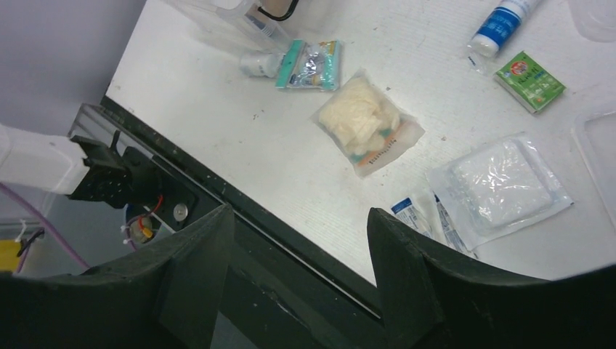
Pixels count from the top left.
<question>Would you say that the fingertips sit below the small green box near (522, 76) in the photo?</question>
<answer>Yes.</answer>
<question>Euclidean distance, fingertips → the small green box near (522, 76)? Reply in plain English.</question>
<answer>My estimate: 31.0 centimeters.</answer>
